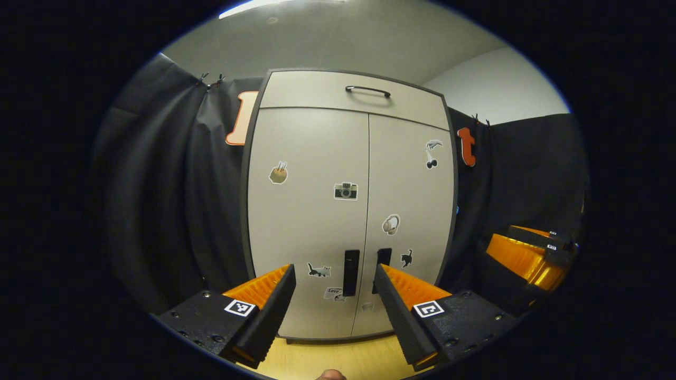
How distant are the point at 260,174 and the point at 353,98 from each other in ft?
0.938

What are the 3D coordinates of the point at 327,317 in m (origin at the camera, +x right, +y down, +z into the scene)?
(-0.028, 0.381, 0.334)

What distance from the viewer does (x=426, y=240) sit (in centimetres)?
35.6

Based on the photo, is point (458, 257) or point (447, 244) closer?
point (447, 244)

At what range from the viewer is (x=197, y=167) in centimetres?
50.4

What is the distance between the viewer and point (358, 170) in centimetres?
33.4

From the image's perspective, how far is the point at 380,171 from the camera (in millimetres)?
340

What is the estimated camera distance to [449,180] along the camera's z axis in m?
0.364

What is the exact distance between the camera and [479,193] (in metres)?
0.766

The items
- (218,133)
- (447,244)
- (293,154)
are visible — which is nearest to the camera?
(293,154)

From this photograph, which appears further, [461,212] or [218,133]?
[461,212]

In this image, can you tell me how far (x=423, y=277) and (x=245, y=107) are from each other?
3.150 ft

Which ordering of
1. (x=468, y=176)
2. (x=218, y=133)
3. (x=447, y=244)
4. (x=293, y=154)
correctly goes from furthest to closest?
(x=468, y=176), (x=218, y=133), (x=447, y=244), (x=293, y=154)

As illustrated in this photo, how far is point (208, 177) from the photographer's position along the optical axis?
0.539 meters

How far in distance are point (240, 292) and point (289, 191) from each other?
0.248 m

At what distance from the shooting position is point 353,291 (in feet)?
1.095

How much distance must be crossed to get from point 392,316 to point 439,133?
1.499 ft

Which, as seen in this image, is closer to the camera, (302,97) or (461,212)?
(302,97)

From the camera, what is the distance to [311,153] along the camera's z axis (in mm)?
321

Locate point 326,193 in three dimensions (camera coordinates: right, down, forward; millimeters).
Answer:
(-22, 3, 324)

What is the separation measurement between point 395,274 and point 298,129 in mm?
326

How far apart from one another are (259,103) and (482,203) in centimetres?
122.8

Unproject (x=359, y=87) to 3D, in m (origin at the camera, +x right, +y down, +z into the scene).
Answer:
(0.052, -0.286, 0.334)
